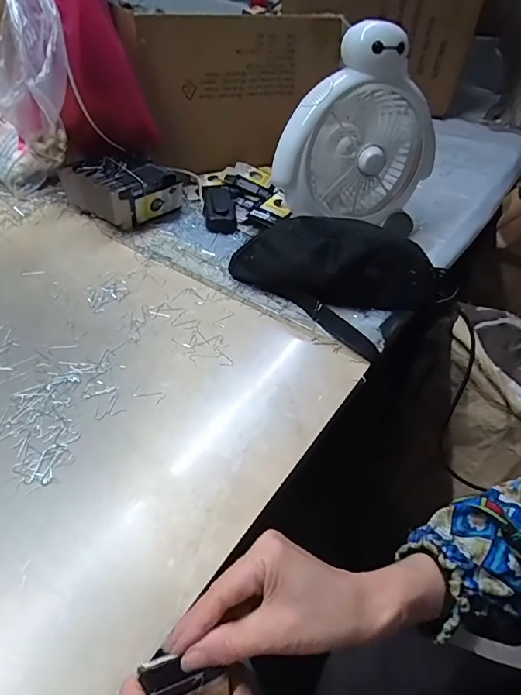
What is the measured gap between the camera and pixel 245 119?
2.558ft

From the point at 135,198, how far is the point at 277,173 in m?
0.218

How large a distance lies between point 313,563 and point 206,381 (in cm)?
24.5

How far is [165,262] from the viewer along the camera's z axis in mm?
645

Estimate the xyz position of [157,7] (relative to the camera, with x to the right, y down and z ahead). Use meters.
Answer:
(-0.437, -1.445, 1.895)

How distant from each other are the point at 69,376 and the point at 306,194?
42.2 centimetres

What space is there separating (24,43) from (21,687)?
0.653 metres

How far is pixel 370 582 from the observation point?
11.46 inches

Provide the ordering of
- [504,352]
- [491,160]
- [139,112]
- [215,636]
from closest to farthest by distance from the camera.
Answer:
[215,636] → [139,112] → [504,352] → [491,160]

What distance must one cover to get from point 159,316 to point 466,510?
1.289ft

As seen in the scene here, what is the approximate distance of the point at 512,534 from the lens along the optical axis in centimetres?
32.7

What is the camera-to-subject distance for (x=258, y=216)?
2.287ft

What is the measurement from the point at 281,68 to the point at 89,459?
2.310 feet

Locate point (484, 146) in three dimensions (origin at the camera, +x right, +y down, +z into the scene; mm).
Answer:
(534, -482, 1071)

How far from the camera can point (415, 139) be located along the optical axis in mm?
669

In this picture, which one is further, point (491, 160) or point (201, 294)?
point (491, 160)

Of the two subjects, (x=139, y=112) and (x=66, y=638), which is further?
(x=139, y=112)

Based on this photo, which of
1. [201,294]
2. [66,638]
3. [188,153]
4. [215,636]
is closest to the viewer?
[215,636]

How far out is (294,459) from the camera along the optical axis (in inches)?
16.58

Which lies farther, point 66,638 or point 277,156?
point 277,156

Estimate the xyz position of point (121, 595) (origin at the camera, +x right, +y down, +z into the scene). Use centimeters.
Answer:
(-10.5, 18.7, 33.5)

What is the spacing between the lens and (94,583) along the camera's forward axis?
1.112 ft

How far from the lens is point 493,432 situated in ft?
2.273
